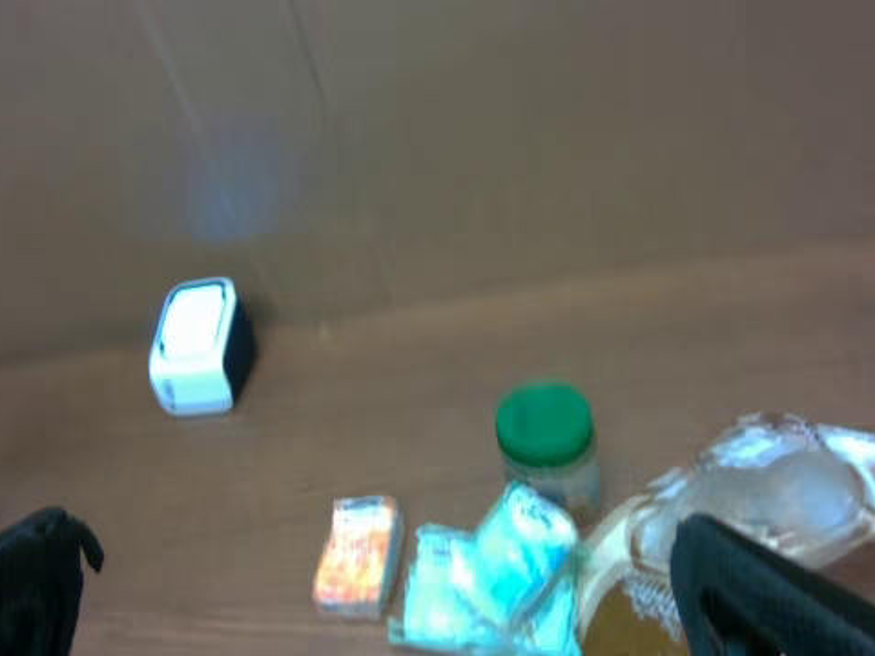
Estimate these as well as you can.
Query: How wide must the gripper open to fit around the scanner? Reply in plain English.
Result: Close to 11.2 centimeters.
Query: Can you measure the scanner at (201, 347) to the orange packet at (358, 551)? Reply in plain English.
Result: roughly 30.2 centimeters
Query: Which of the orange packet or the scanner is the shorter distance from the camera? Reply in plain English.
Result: The orange packet, by the look of it.
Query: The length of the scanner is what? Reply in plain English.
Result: My estimate is 15.7 centimeters.
